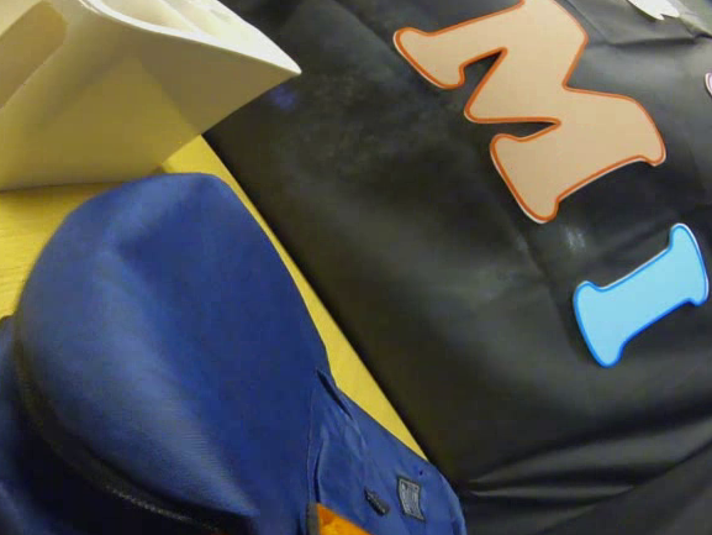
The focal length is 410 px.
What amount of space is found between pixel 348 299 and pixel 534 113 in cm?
44.1

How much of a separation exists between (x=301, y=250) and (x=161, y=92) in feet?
1.364

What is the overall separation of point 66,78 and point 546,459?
859 mm

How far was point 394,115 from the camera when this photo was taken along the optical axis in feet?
1.785

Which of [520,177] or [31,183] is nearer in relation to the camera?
[31,183]

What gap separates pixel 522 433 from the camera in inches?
24.09

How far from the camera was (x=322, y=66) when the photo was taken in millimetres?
536

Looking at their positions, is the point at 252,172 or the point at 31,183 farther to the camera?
the point at 252,172

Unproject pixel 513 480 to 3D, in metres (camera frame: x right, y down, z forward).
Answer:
(0.332, 0.447, 0.630)

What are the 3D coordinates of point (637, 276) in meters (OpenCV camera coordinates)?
(0.470, -0.014, 0.540)

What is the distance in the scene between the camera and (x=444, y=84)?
520mm

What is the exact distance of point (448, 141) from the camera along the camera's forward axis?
21.38 inches

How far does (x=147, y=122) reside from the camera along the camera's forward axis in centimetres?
22.5

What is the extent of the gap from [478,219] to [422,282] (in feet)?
0.447

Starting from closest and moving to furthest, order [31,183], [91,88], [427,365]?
[91,88]
[31,183]
[427,365]

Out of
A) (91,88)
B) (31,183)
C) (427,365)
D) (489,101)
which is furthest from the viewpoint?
(427,365)

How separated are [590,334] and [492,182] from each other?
316 millimetres

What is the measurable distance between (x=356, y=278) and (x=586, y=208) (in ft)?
1.268

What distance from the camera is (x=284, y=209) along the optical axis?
59.4 cm

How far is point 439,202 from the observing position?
1.849 ft

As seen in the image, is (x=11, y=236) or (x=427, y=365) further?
(x=427, y=365)

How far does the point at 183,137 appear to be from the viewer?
0.973 feet

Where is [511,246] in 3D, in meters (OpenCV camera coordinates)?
(0.232, -0.044, 0.562)
